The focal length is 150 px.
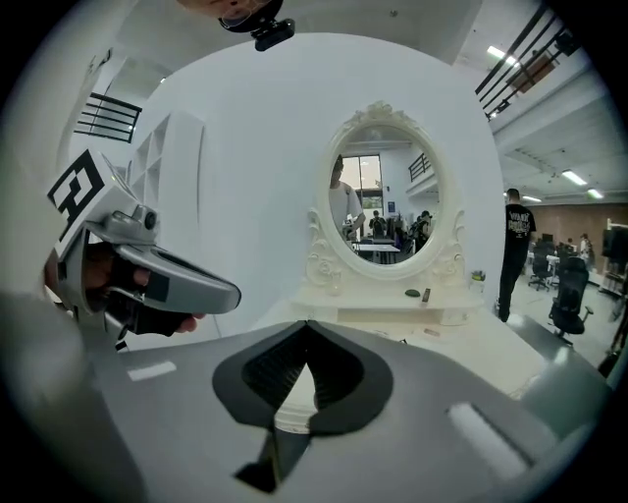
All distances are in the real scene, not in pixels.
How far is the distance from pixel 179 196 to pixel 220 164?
305mm

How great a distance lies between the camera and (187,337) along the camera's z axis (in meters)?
0.67

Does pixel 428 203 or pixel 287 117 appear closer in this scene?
pixel 428 203

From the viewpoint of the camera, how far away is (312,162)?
1.858 feet

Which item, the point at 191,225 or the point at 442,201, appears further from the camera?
the point at 191,225

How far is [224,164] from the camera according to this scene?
708 mm

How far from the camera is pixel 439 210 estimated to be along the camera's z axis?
0.47 meters

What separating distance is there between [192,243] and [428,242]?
121.7 cm

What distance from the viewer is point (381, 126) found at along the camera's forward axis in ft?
1.50

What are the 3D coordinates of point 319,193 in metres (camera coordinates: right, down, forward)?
(0.034, -0.211, 0.550)

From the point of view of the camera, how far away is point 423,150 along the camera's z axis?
441mm

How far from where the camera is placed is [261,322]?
1.700ft

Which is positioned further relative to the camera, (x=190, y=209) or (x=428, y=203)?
(x=190, y=209)

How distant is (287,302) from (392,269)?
48.4 centimetres

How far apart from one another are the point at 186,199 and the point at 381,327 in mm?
1168

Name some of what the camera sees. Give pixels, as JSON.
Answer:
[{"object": "oval carved-frame mirror", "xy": [385, 200]}]

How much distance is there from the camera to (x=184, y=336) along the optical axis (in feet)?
2.14

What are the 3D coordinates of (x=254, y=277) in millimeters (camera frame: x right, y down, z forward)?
(-295, 156, 745)
